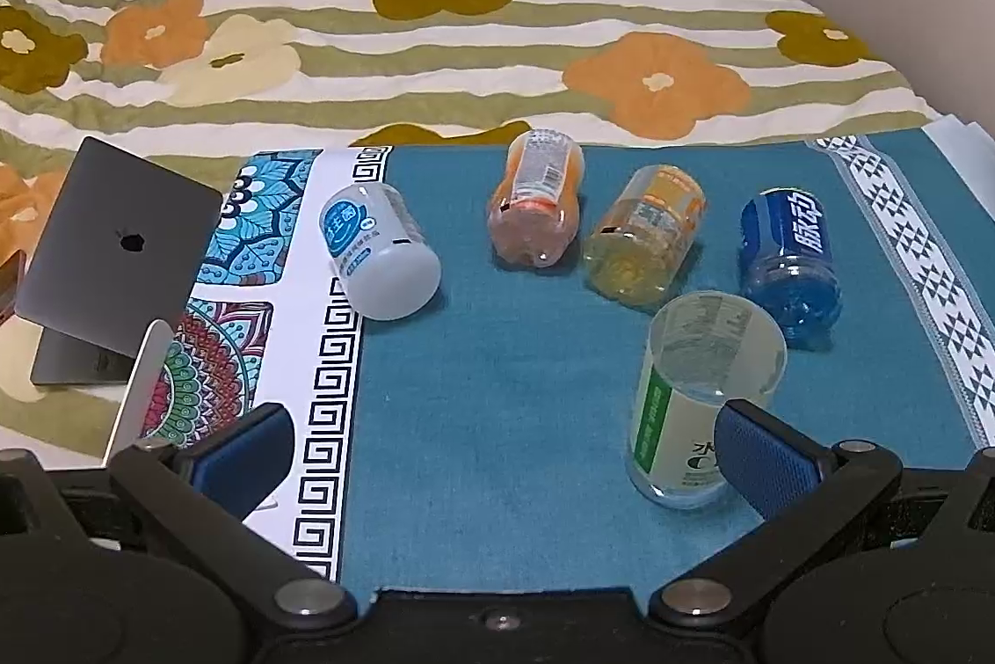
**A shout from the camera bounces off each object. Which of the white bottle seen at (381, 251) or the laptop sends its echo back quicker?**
the white bottle

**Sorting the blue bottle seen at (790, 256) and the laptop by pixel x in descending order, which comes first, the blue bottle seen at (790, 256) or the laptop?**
the blue bottle

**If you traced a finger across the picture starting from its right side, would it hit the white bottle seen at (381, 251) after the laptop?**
no

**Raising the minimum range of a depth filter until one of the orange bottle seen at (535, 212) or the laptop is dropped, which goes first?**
the orange bottle

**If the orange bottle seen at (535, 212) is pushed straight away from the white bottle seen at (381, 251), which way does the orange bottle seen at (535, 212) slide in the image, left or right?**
right

